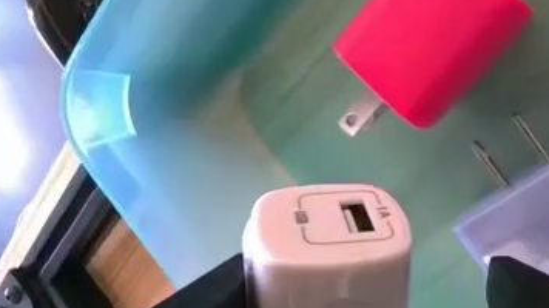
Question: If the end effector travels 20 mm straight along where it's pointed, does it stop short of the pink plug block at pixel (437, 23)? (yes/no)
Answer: yes

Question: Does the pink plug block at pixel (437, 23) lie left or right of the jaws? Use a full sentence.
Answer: Measured against the claw, the pink plug block at pixel (437, 23) lies right.

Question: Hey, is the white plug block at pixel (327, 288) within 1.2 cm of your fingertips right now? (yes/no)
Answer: no

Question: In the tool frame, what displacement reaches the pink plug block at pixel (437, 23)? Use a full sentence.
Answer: The hand-frame displacement from the fingertips to the pink plug block at pixel (437, 23) is 16 mm to the right, 54 mm up and 31 mm forward.

